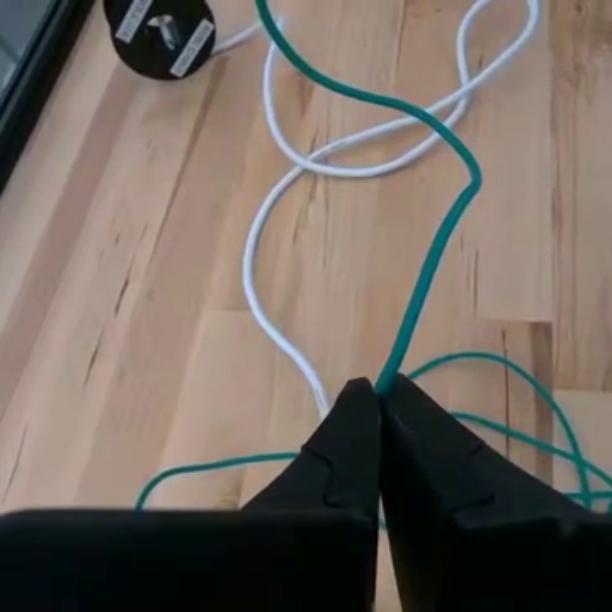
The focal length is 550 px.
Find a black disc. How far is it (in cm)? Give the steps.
Pixel: (162, 28)
Edges: (113, 39), (215, 39)
Apparent size = 215 - 113 = 102 px
Physical size ≈ 6.5 cm
Distance = focal length * physical size / apparent size = 550 * 6.5 / 102 = 35.0 cm
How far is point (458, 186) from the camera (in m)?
0.289
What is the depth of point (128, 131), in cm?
37.7
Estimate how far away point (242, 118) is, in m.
0.353
